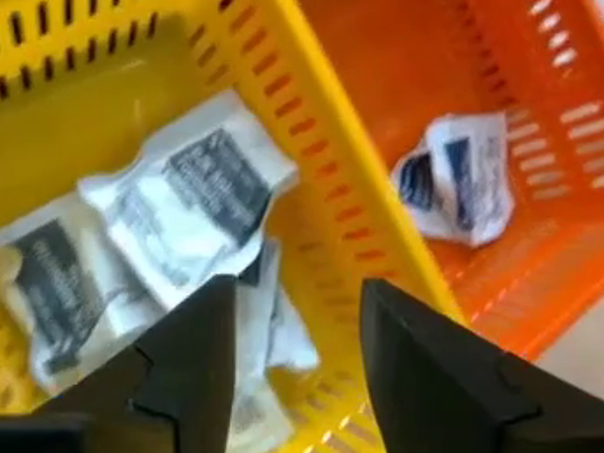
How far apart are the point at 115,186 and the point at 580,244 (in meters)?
0.16

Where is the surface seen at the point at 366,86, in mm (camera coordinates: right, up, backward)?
(25, 55, -225)

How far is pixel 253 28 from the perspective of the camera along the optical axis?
16.0 cm

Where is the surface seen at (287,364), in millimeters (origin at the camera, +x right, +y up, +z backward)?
(-5, -42, -176)

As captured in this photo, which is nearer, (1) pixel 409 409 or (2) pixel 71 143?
(1) pixel 409 409

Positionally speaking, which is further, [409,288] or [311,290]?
[311,290]

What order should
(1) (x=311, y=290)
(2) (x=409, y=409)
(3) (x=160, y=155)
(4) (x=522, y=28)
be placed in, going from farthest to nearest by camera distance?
1. (4) (x=522, y=28)
2. (1) (x=311, y=290)
3. (3) (x=160, y=155)
4. (2) (x=409, y=409)

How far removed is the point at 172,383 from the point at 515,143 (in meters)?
0.22

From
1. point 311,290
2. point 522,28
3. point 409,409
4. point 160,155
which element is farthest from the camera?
point 522,28

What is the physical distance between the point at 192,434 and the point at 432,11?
0.717 feet

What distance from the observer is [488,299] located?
205 millimetres

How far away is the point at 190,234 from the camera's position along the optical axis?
157 millimetres

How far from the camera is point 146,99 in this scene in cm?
18.1

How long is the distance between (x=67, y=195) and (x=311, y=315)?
0.284 feet

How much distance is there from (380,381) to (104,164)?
0.385ft

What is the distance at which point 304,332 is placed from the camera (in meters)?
0.18

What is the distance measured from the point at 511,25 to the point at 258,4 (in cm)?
11.8

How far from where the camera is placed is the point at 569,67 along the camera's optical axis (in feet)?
0.71

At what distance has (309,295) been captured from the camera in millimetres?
191

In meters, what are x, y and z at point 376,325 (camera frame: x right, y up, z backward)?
(0.012, -0.016, -0.096)

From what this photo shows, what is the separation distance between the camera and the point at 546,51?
8.65 inches

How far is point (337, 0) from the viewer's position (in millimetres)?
222

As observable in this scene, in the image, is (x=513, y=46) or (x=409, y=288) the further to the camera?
(x=513, y=46)
